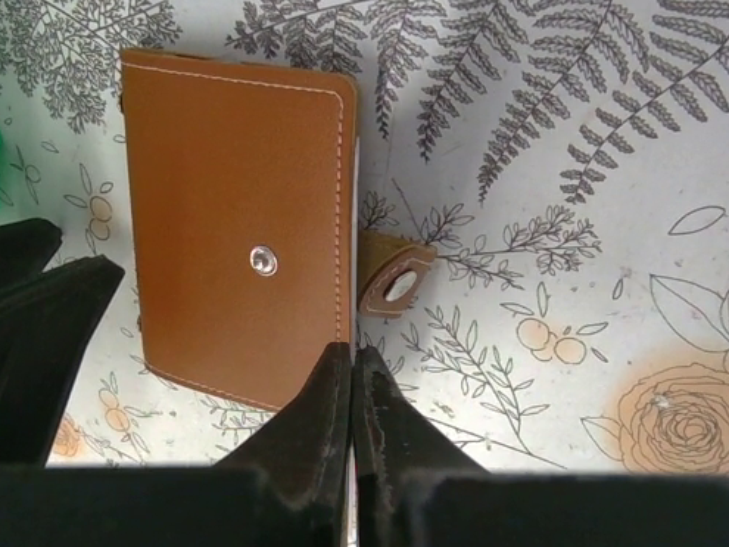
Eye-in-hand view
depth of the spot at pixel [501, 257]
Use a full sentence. Seen from the camera, the spot at pixel [501, 257] lies at a depth of 17.0 centimeters.
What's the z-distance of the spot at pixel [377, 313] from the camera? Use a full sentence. The spot at pixel [377, 313] is at a depth of 18.3 centimeters.
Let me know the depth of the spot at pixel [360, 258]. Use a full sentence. The spot at pixel [360, 258] has a depth from the camera of 17.5 centimeters.
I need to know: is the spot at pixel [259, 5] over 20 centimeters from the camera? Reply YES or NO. NO
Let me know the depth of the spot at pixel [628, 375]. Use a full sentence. From the viewpoint of this photo, the spot at pixel [628, 375] is 16.8 centimeters away.
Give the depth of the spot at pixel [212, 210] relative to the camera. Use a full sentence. The spot at pixel [212, 210] is at a depth of 17.1 centimeters.
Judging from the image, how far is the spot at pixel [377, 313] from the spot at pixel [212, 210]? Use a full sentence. The distance from the spot at pixel [377, 313] to the spot at pixel [212, 210] is 5.4 centimeters.
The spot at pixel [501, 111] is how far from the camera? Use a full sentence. The camera sees the spot at pixel [501, 111] at a depth of 15.6 centimeters.
